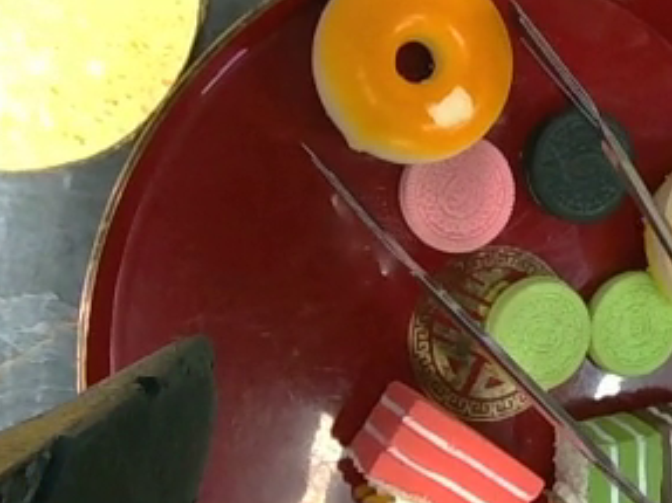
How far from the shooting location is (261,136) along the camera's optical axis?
0.324m

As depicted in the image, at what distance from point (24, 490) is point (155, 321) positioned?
228 millimetres

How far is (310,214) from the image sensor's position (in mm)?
333

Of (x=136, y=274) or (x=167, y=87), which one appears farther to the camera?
(x=136, y=274)

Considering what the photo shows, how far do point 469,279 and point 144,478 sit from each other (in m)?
0.239

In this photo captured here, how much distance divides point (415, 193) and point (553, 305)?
0.237 feet

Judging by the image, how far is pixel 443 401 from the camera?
355mm

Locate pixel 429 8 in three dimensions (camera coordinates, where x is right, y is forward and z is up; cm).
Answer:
(3.1, 30.3, 8.1)

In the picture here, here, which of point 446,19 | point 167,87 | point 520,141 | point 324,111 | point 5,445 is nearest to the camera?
point 5,445

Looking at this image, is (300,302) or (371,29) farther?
(300,302)

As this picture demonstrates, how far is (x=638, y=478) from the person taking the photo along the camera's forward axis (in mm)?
349

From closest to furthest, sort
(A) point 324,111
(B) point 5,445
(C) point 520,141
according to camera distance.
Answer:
(B) point 5,445, (A) point 324,111, (C) point 520,141

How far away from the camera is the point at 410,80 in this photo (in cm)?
31.0

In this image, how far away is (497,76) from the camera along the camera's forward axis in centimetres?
30.9

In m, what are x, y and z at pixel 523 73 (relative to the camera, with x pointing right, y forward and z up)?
(0.072, 0.346, 0.069)

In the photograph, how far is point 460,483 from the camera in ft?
1.084

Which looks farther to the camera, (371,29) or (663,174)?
(663,174)

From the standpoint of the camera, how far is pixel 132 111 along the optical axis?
0.277 m

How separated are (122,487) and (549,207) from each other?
252mm

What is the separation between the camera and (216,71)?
0.308m

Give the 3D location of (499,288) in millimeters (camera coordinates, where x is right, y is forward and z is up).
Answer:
(64, 354, -15)

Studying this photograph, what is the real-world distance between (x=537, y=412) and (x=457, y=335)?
0.163 ft

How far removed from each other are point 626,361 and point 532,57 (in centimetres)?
12.9
